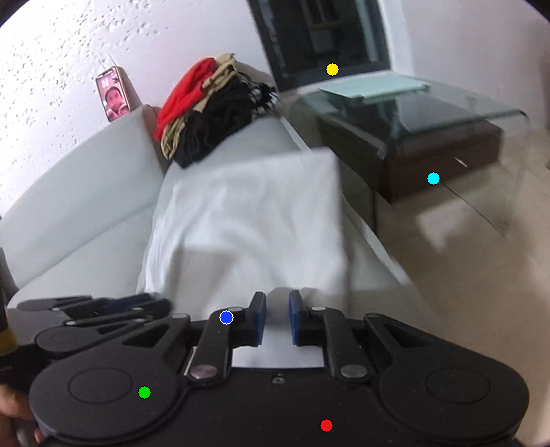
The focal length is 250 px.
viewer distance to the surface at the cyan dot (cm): 42.4
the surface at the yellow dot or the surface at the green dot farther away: surface at the yellow dot
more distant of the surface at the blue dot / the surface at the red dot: surface at the blue dot
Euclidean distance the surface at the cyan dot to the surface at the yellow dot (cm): 48.2
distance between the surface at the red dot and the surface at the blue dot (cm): 5.7
